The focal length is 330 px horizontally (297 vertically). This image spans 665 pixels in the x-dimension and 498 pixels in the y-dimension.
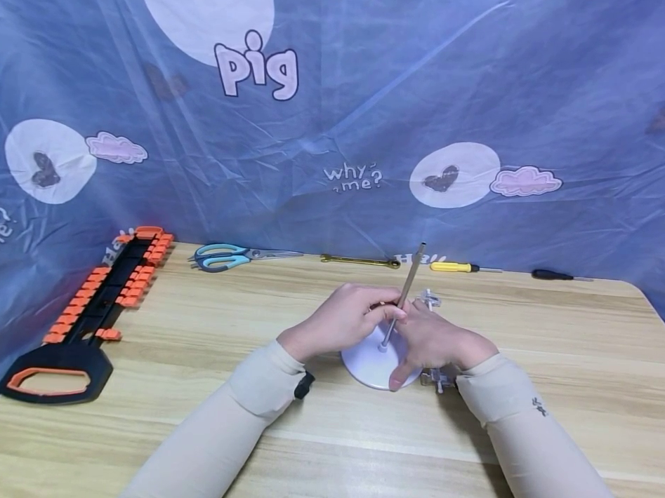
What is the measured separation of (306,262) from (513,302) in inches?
15.08

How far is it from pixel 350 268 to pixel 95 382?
1.432 feet

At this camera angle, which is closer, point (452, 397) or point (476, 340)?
point (476, 340)

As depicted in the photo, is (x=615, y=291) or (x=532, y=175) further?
(x=615, y=291)

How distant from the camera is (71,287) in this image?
0.52 meters

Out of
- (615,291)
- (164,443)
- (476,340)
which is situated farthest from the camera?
(615,291)

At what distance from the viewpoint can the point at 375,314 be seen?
0.39 meters

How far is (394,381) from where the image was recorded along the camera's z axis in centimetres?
46.0

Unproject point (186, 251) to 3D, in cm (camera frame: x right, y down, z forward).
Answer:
(-29.2, 0.6, 65.1)

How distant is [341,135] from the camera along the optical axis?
1.439 ft

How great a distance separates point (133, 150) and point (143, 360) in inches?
13.87

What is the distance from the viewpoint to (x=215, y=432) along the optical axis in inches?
12.56

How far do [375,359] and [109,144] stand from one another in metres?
0.54

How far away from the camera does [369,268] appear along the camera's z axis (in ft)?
2.09

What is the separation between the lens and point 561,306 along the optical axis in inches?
22.43

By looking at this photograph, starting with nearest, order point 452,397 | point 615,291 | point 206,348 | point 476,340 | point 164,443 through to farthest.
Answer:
point 164,443 < point 476,340 < point 452,397 < point 206,348 < point 615,291

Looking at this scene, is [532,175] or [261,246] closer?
[532,175]

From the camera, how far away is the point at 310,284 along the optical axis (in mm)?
613

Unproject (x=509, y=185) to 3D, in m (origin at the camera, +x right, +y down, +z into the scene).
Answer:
(0.263, -0.105, 0.484)

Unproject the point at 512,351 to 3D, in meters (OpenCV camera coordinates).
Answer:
(0.279, 0.177, 0.506)

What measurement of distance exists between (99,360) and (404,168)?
1.743ft

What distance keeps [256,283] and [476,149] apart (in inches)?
17.15

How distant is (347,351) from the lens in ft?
1.64
